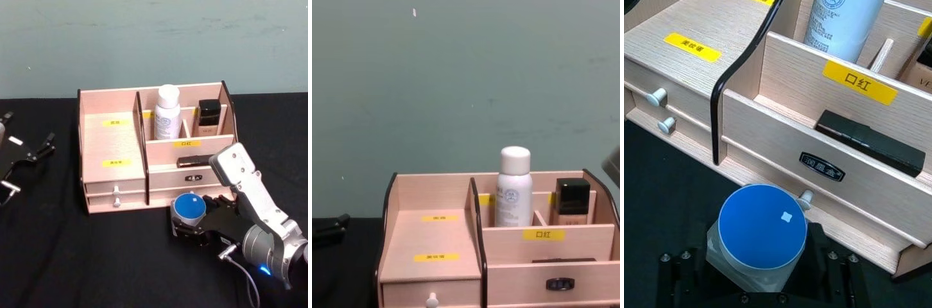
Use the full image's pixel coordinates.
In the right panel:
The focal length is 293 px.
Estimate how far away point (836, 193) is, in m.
0.199
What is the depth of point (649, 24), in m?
0.247
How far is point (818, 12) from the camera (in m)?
0.195
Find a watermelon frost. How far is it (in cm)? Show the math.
Location: (762, 229)
Endpoints: (733, 282), (783, 189)
Size in the image = sqrt((783 - 733)**2 + (282 - 189)**2) = 106 px
True size ~ 6.7 cm
Depth = focal length * true size / size in the image = 293 * 6.7 / 106 = 18.5 cm
